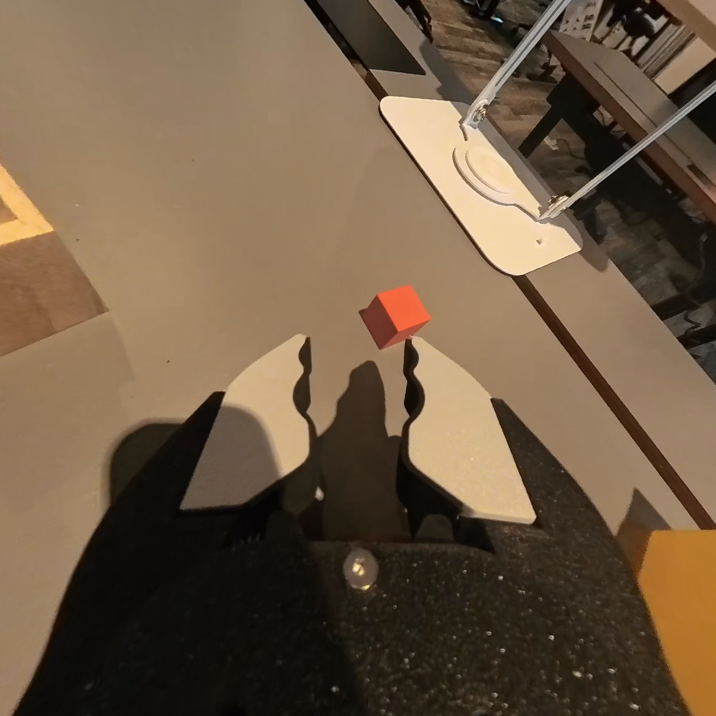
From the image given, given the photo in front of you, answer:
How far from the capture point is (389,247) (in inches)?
8.89

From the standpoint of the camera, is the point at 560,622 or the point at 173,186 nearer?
the point at 560,622

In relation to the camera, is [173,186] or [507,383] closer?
[173,186]

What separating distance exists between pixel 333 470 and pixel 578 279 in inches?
12.29

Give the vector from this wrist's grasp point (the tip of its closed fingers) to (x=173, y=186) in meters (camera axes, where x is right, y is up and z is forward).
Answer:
(-0.110, 0.092, 0.037)

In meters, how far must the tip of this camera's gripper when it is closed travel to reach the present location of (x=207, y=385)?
0.075

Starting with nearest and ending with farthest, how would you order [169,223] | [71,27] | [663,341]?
[169,223] → [71,27] → [663,341]

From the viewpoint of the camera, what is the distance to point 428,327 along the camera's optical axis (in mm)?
208

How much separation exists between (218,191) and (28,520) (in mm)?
185

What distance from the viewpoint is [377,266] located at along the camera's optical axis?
0.214 m

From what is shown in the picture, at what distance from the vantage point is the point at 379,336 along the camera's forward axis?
183 millimetres

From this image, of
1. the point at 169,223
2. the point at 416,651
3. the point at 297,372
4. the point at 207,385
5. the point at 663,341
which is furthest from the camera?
the point at 663,341

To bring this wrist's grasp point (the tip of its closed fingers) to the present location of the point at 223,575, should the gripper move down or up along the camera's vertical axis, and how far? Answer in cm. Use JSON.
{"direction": "down", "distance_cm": 4.5}

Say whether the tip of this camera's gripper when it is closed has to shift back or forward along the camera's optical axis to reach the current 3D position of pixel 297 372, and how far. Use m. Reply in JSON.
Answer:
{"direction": "back", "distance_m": 0.044}

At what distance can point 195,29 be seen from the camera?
24.5 cm

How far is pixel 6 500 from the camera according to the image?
10.6cm

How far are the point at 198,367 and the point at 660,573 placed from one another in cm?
28.6

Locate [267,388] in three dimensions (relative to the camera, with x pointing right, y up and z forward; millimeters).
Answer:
(-28, -9, 92)

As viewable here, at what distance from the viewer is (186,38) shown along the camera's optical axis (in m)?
0.237

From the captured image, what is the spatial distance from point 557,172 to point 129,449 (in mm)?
3246

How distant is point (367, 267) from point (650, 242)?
349.0 cm

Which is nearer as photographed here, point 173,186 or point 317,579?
point 317,579

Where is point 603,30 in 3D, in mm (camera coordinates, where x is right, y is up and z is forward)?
(3195, 4268, 3914)

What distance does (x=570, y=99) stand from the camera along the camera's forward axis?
3.897 ft

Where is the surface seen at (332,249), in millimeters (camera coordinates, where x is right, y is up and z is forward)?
(-17, 74, 206)

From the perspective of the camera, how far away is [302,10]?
32.0 cm

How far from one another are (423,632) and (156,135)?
0.270 m
